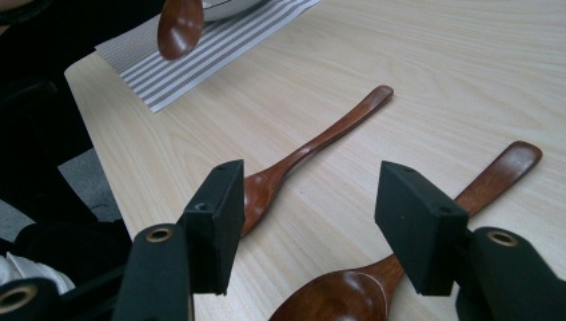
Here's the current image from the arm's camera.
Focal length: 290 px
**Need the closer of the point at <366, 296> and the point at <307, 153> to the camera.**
The point at <366, 296>

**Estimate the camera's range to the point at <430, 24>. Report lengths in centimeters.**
Around 27.3 cm

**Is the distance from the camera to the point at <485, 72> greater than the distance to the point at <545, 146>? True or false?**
True

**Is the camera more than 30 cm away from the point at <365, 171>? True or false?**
False

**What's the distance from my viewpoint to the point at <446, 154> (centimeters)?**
Around 18.0 cm

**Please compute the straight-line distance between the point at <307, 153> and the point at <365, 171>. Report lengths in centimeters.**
Around 4.1 cm

